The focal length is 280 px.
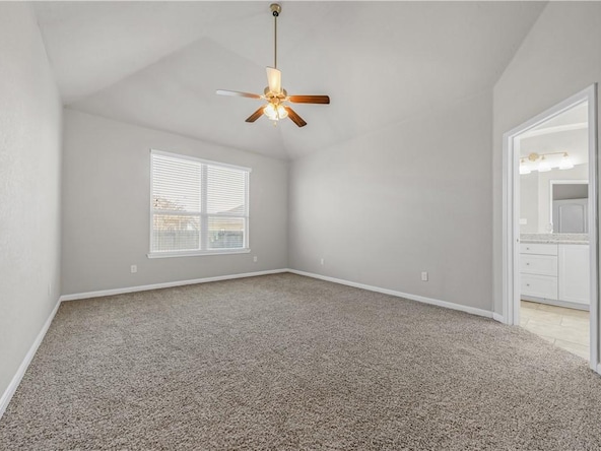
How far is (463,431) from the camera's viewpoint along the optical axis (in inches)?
53.6

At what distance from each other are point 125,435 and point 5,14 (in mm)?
2367

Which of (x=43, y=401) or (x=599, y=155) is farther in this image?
(x=599, y=155)

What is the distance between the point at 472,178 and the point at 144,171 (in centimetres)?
467

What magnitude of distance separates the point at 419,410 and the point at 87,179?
466 cm

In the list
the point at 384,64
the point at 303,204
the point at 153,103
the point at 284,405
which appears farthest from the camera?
the point at 303,204

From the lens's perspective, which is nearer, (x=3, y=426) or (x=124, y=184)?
(x=3, y=426)

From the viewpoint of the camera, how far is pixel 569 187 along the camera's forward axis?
427 cm

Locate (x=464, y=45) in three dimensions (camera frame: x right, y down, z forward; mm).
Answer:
(1669, -1835, 2839)

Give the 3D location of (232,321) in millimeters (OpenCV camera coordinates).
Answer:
(-729, 1035, 2997)

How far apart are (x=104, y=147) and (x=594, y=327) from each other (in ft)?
18.6

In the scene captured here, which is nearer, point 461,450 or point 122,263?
point 461,450

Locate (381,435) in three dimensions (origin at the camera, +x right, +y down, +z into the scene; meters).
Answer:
(0.38, 1.00, 1.33)

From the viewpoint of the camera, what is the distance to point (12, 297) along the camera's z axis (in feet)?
5.60

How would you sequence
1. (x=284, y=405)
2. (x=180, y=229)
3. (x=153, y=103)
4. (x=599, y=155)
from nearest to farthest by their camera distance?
(x=284, y=405) < (x=599, y=155) < (x=153, y=103) < (x=180, y=229)

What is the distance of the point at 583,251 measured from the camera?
11.6 feet

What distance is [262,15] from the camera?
2956 mm

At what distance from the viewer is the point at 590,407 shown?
1.56 meters

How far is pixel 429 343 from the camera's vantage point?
2.41 m

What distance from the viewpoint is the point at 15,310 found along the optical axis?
1758 mm

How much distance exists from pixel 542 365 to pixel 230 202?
493 cm

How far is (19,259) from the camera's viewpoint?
185 cm

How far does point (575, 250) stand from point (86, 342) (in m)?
5.57
